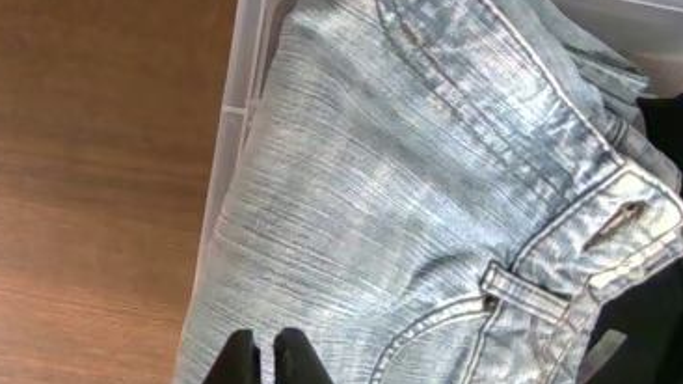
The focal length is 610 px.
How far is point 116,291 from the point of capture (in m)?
0.347

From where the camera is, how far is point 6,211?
328 mm

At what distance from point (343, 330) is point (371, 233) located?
0.036m

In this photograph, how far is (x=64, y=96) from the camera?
1.062 ft

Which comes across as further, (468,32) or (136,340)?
(136,340)

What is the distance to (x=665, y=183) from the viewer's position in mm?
268

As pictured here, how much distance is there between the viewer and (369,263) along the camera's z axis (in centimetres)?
22.0

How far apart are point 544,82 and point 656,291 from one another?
0.182 meters

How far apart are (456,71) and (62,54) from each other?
22.4 cm

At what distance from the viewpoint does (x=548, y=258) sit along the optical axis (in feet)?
0.925

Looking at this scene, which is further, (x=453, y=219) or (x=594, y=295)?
(x=594, y=295)

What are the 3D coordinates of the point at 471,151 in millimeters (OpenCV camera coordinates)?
(50, -16, 244)

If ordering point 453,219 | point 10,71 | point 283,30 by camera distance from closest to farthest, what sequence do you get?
point 283,30 → point 453,219 → point 10,71

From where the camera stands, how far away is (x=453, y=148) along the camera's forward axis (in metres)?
0.239

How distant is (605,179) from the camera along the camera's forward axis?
0.855ft

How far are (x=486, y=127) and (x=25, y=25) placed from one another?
0.252 m

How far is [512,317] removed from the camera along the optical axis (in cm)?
28.7

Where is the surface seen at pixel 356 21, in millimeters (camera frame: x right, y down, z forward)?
(5, -58, 203)

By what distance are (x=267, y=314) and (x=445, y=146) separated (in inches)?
3.75

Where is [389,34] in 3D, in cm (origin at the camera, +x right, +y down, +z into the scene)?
(1.6, -5.4, 20.8)

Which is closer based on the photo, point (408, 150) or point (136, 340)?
point (408, 150)

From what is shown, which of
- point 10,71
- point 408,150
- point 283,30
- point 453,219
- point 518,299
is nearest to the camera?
point 283,30

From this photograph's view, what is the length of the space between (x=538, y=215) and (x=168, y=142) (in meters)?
0.199
